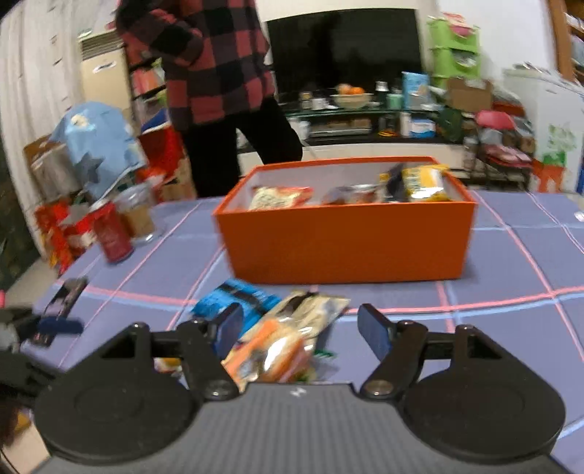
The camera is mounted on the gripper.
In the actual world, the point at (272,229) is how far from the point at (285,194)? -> Approx. 73 millimetres.
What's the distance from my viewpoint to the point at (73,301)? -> Approx. 338 millimetres.
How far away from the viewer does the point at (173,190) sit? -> Approx. 1550 millimetres.
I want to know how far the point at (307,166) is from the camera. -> Approx. 415 millimetres.
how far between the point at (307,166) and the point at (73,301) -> Approx. 464 millimetres.
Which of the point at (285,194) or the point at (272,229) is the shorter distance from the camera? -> The point at (272,229).
